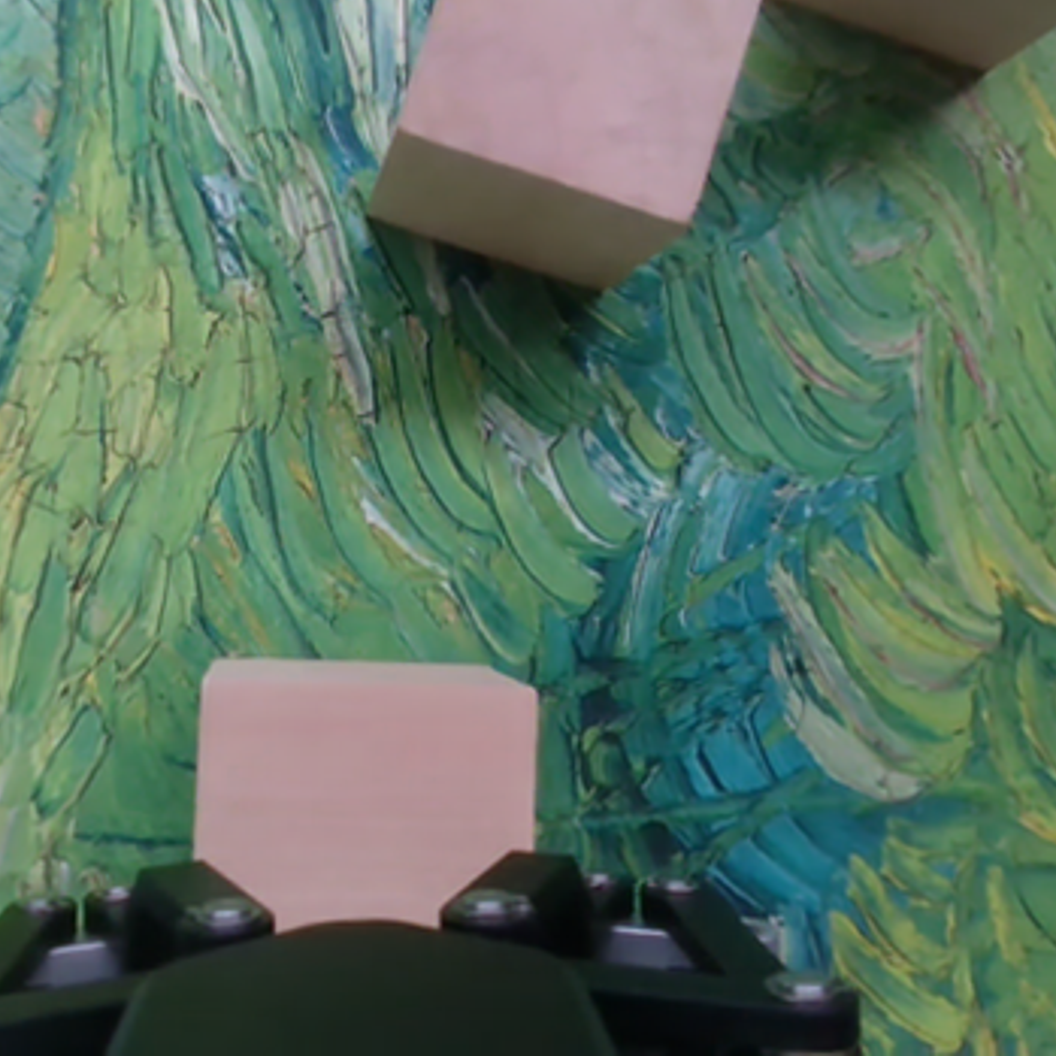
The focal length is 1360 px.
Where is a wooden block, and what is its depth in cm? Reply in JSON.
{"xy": [361, 754], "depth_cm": 24.3}
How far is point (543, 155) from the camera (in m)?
0.252
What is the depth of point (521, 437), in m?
0.309
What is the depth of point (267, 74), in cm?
30.7
